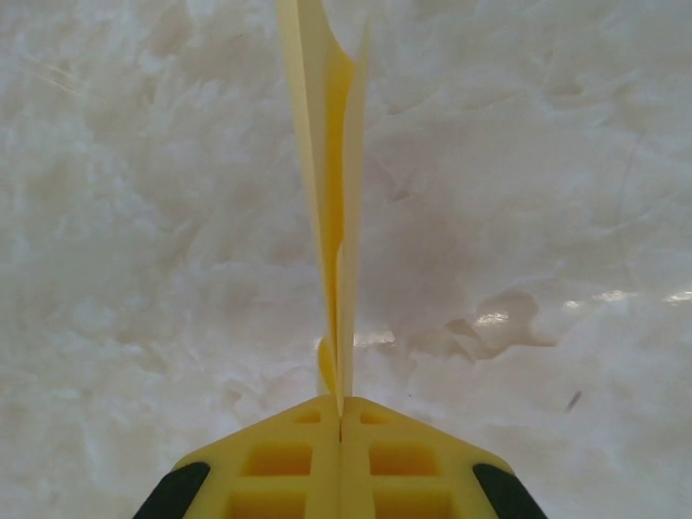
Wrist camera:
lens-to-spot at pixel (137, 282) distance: 0.276m
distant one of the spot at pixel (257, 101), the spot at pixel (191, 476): the spot at pixel (257, 101)
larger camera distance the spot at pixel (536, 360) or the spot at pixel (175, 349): the spot at pixel (175, 349)
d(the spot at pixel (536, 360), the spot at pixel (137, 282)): 0.237m
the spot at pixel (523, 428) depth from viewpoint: 0.182m
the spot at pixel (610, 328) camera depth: 0.172m
